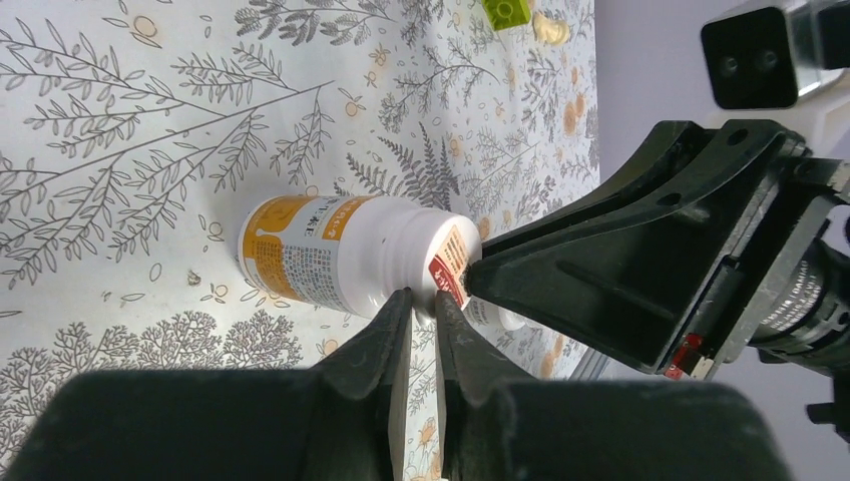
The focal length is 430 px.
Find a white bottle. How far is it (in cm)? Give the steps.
Location: (335, 251)
Endpoints: (359, 197), (359, 315)
Apparent span = 315 - 197 = 118 px
Real span ~ 4.5 cm
Depth = focal length * real span / apparent span = 430 * 4.5 / 118 = 16.4 cm
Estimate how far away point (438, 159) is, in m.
0.320
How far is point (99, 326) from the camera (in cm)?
16.0
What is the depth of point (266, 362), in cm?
21.9
